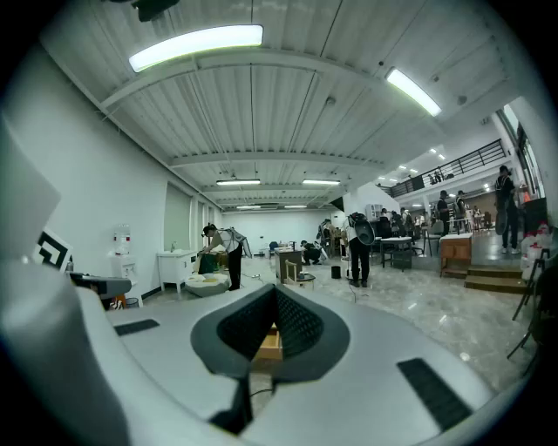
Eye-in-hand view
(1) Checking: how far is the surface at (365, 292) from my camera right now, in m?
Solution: Estimated at 1.791m.
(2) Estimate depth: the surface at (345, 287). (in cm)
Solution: Its depth is about 214.3cm.
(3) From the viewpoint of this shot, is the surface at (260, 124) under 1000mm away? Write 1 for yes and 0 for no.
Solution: 0
